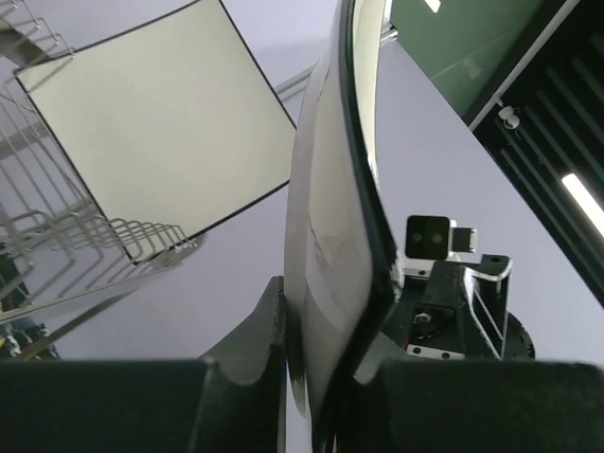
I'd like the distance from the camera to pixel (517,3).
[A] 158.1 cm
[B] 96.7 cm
A
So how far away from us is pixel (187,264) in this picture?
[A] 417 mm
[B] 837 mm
B
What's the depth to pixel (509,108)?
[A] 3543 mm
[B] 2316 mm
B
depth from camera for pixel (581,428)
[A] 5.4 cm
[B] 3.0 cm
B
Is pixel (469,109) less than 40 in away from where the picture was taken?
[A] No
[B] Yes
A
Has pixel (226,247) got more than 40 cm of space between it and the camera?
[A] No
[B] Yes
B
